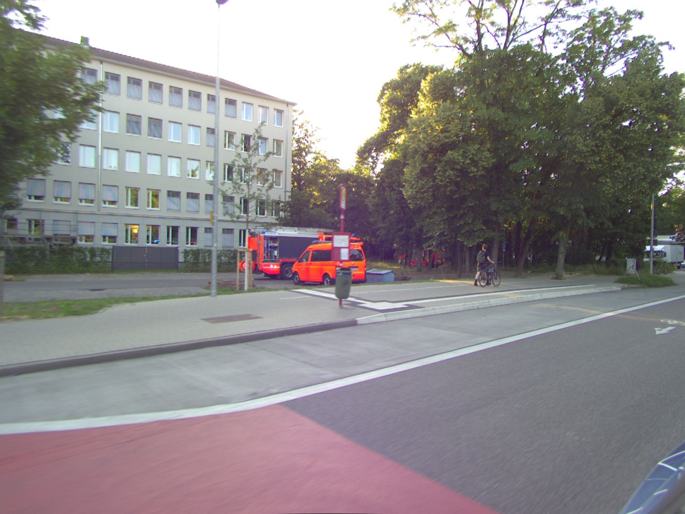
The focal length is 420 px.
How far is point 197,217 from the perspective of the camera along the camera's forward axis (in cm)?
4115

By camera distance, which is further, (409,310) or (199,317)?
(409,310)

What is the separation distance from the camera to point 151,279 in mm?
23766

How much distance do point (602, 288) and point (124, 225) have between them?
36733mm

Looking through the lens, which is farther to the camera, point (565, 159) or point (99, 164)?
point (99, 164)

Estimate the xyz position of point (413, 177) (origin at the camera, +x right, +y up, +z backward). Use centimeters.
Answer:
(418, 450, -2503)

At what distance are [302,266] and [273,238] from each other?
190 inches

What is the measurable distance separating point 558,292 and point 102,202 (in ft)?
119

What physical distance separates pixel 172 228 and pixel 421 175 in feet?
98.8

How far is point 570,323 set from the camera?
985 centimetres

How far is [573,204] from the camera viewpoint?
24791 millimetres

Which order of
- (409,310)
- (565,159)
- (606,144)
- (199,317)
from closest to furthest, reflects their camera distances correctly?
(199,317), (409,310), (606,144), (565,159)

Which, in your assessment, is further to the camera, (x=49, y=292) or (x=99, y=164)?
(x=99, y=164)

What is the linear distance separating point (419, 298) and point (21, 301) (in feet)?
38.2

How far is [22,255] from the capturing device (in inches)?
1028

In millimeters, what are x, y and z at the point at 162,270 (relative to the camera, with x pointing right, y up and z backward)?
(-13242, -947, -30854)

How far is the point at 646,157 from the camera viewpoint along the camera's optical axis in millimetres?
22337

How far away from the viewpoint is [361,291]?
1463cm

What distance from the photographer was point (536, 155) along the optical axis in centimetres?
2300

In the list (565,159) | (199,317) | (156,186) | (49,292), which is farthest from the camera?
(156,186)

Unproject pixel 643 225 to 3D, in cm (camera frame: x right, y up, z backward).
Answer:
(2626, 269, -3785)

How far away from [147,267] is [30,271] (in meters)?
6.93

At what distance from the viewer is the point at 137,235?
38433 millimetres
